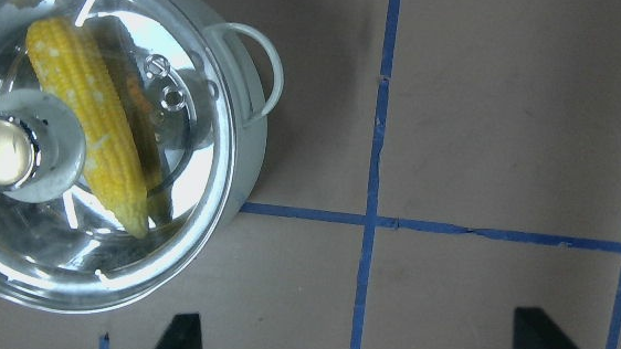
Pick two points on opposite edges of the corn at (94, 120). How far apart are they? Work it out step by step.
Real size ≈ 17.9 cm
Edges: (47, 19), (146, 231)
Apparent size = √((146 − 47)² + (231 − 19)²) = 234 px
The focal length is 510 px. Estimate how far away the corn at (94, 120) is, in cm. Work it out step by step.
Depth = focal length × real size / apparent size = 510 × 17.9 / 234 = 39.0 cm
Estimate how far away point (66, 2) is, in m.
0.374
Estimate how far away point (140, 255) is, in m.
0.381
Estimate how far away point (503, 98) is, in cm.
45.7
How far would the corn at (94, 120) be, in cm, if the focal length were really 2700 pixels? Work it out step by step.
Depth = focal length × real size / apparent size = 2700 × 17.9 / 234 = 206.5 cm
